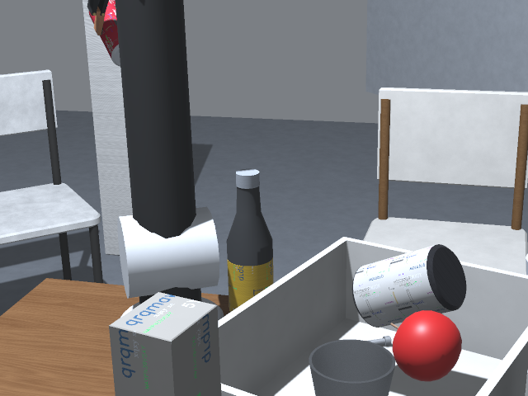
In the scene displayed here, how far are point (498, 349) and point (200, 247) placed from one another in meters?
0.395

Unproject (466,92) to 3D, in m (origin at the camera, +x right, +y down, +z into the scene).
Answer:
(0.557, -0.289, 2.297)

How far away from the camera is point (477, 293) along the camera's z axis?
1042 millimetres

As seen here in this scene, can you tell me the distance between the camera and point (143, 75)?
98.0 centimetres

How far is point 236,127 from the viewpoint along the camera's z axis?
544.9cm

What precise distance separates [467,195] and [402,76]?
2.132 metres

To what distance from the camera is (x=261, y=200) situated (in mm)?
4070

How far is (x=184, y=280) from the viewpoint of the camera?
105.2 cm

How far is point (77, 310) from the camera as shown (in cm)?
121.4

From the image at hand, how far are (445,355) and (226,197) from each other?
10.767ft

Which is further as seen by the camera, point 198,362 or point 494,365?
point 494,365

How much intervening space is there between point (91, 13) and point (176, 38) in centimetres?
43.4

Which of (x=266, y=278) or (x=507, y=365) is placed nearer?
(x=507, y=365)

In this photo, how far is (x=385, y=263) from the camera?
0.943m

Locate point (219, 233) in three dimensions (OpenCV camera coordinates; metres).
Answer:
(-0.193, 0.154, 3.664)

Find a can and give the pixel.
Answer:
(409, 285)

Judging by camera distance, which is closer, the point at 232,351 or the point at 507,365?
the point at 507,365

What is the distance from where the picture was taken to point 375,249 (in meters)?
1.107
